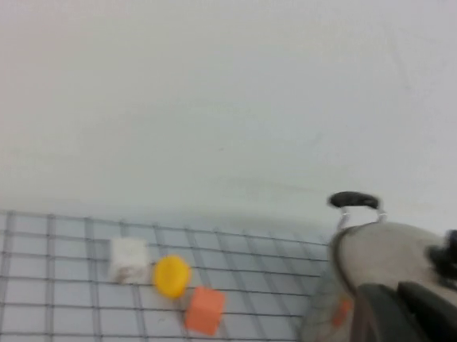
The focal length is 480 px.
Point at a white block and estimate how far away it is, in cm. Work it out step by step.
Position in the image: (129, 251)
Edge pixels: (110, 260), (149, 260)
Size in the image = 149 - 110 = 39 px
True size ≈ 4.6 cm
Depth = focal length · true size / size in the image = 480 · 4.6 / 39 = 56.6 cm
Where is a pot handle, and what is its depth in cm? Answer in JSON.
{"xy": [340, 200], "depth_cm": 59.3}
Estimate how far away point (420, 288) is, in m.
0.107
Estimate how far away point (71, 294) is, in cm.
53.4
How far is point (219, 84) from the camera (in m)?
0.622
